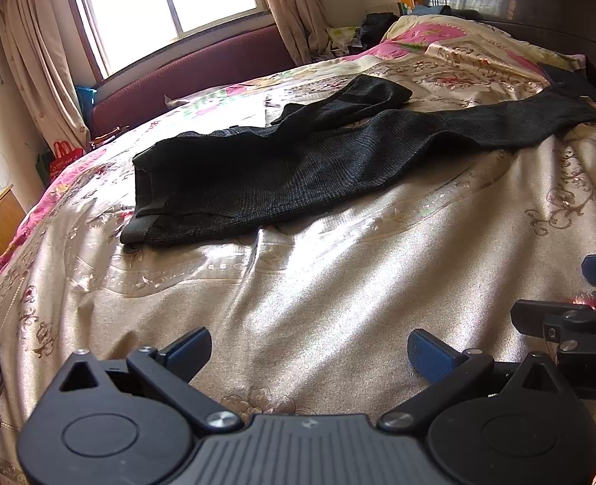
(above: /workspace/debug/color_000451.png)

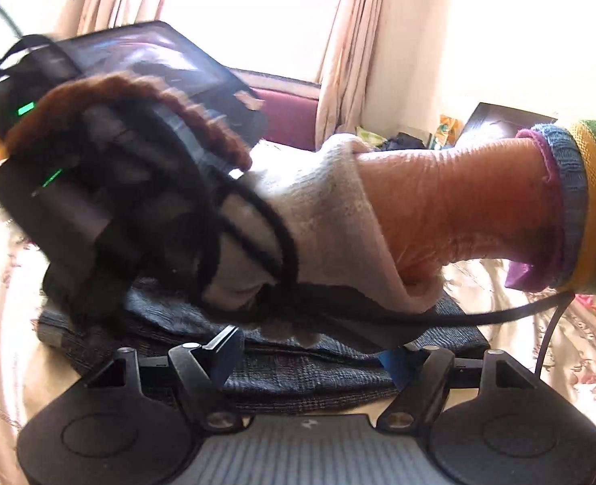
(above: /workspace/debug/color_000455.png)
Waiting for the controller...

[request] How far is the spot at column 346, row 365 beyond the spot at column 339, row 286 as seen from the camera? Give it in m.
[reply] ~0.145 m
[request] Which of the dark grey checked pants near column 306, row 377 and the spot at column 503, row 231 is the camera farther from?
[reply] the dark grey checked pants near column 306, row 377
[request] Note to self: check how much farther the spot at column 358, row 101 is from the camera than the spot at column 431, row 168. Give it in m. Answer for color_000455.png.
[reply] ~2.094 m
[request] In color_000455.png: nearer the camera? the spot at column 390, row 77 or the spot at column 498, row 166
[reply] the spot at column 498, row 166
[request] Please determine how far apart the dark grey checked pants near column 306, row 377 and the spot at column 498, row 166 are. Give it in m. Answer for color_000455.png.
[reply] ~0.198 m
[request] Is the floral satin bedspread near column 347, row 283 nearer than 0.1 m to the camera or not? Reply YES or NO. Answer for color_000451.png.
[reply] NO
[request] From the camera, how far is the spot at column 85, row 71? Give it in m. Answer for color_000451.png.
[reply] ~1.633 m
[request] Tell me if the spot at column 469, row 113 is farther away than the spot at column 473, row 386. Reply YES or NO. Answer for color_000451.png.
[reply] YES
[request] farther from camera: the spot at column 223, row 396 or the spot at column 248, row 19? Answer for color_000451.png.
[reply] the spot at column 248, row 19
